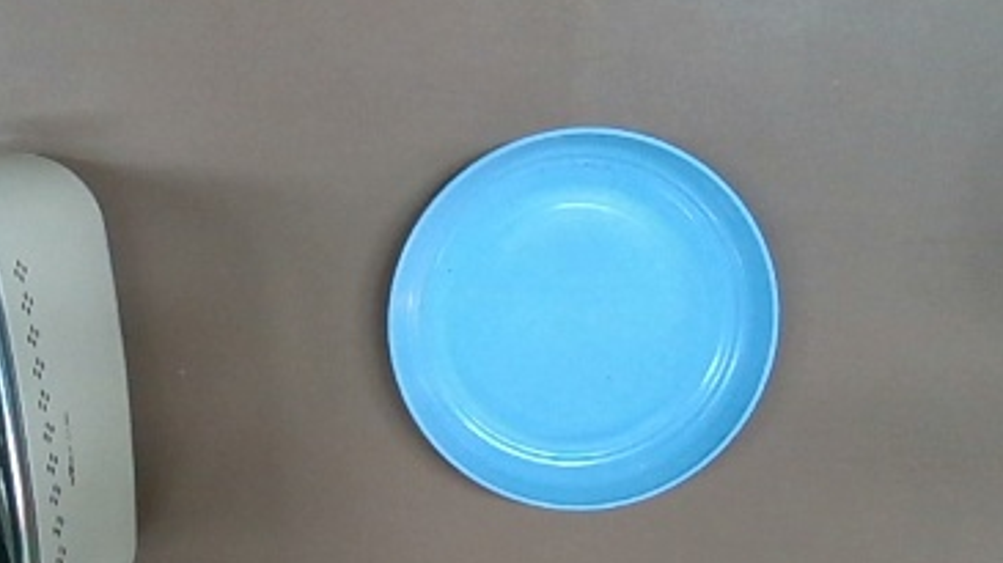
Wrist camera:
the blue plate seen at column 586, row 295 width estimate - 8 in
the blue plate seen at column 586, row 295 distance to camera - 22 in
